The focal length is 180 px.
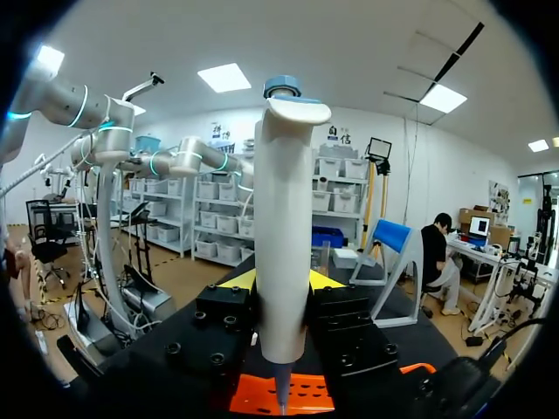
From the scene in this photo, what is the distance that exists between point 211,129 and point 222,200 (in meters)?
1.522

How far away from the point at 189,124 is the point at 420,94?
4.012 metres

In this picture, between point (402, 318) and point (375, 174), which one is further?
point (375, 174)

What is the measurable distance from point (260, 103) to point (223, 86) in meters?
0.763

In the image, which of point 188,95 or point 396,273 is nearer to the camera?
point 396,273

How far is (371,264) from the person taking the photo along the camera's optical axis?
2.669 ft

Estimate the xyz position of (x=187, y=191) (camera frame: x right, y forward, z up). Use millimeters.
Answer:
(-1570, 2729, 204)

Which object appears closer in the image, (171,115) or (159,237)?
(159,237)

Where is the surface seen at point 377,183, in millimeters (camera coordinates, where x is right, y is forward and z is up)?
(1407, 2483, 303)

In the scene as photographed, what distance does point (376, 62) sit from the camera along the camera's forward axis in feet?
4.474

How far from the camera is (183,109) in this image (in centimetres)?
291.8

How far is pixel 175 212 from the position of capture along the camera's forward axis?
3103 mm

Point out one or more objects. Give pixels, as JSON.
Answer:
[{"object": "pipette", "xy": [284, 236]}]

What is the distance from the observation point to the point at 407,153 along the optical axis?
2.407 metres

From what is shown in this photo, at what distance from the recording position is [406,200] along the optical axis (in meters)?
2.416

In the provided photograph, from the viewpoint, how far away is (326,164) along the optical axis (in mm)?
2187

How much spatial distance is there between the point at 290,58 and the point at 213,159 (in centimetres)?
165.8

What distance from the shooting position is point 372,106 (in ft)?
7.693
